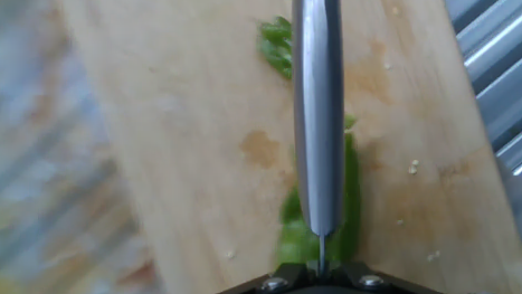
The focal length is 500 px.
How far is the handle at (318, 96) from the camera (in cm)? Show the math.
Real size ≈ 1.4 cm
Opposite edges: (294, 97), (342, 96)
Apparent size = √((342 − 294)² + (97 − 96)²) = 48 px
Depth = focal length × real size ÷ apparent size = 500 × 1.4 ÷ 48 = 14.6 cm
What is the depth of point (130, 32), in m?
0.32
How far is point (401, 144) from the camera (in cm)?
32.8
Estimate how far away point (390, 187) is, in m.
0.33
